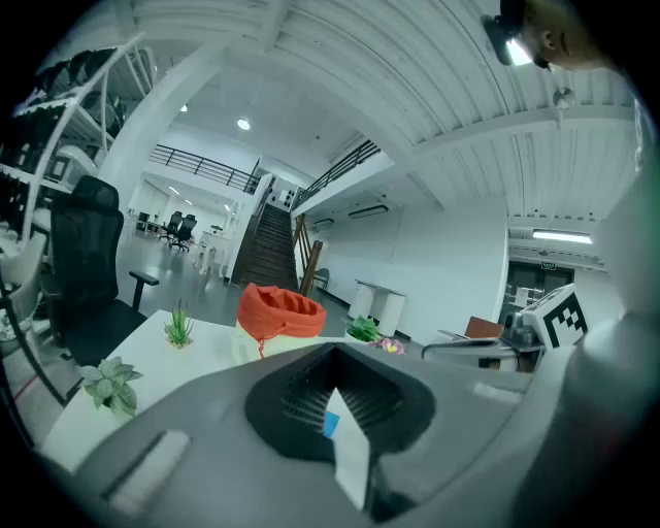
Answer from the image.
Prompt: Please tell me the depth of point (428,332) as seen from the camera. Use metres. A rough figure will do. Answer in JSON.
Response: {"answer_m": 2.0}

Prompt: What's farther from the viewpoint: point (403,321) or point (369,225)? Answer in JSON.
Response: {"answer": "point (369,225)"}

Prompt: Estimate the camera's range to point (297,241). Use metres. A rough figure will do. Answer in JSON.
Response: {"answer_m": 4.5}

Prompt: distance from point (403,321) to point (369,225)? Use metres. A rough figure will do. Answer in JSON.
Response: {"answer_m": 2.3}

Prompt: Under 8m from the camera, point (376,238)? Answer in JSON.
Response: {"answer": true}

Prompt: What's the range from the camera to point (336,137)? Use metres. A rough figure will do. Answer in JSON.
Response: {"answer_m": 3.9}

